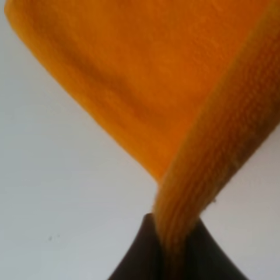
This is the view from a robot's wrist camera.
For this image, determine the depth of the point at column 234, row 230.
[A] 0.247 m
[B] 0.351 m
A
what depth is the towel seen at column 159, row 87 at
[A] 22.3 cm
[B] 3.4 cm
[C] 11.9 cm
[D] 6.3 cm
A
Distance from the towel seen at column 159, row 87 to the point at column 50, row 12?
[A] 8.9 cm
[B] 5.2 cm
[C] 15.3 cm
A
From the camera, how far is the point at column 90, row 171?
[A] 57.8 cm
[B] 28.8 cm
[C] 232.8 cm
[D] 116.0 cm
B
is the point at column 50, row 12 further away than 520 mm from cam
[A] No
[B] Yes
A
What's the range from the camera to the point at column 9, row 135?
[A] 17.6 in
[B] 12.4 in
B
